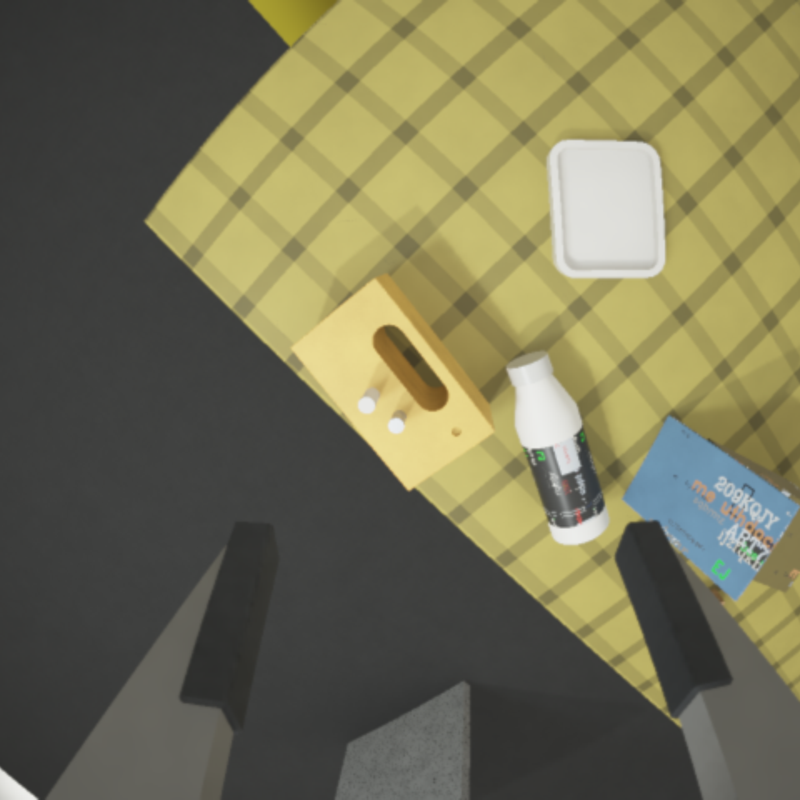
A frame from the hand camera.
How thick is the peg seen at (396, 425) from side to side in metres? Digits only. 0.009
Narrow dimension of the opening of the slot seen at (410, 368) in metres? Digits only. 0.021
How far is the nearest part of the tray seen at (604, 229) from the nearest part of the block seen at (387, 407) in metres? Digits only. 0.098
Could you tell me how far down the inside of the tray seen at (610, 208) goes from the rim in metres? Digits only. 0.009
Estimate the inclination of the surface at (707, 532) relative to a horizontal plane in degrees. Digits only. 60
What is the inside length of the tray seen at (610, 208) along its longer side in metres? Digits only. 0.086
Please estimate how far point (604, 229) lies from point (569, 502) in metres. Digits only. 0.193
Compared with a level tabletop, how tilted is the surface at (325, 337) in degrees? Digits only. 0
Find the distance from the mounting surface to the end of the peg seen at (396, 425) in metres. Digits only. 0.017
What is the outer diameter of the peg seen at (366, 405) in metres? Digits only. 0.010
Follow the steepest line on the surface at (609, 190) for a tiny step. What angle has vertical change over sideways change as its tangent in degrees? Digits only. 0
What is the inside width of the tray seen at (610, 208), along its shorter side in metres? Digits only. 0.070
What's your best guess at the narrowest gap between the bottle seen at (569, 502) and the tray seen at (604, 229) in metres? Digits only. 0.054
